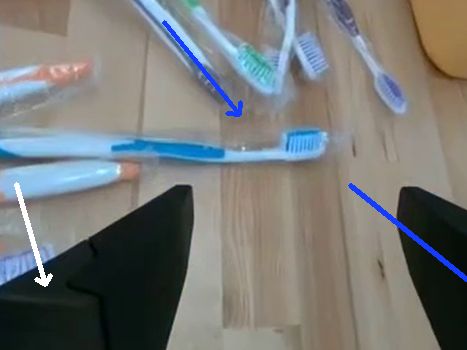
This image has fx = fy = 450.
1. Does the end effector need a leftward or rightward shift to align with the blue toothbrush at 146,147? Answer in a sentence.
Compared with the jaws, the blue toothbrush at 146,147 is off to the left.
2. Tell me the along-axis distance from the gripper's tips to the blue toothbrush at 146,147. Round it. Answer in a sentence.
The remaining forward travel before the fingers are even with the blue toothbrush at 146,147 is 0.11 m.
